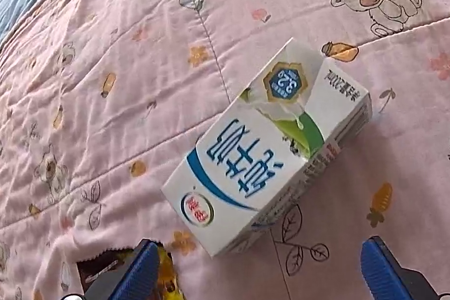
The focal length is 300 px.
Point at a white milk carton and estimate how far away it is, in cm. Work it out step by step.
Location: (277, 136)
Opposite edges: (191, 229), (340, 68)
Size in pixels = √((340 − 191)² + (229 − 68)²) = 219 px
Actual size ≈ 10.8 cm
Depth = focal length × actual size ÷ size in pixels = 300 × 10.8 ÷ 219 = 14.8 cm
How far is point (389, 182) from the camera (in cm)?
15.2
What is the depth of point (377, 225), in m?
0.150
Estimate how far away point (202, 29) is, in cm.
21.7
